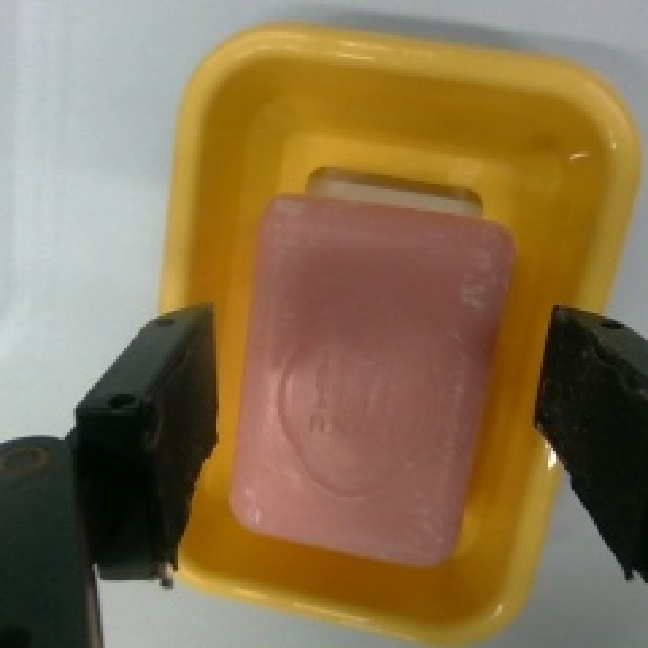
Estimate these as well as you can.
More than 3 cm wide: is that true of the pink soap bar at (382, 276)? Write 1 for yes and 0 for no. 1
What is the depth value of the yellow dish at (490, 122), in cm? 12.5 cm
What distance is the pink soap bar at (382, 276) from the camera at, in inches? 4.4 in
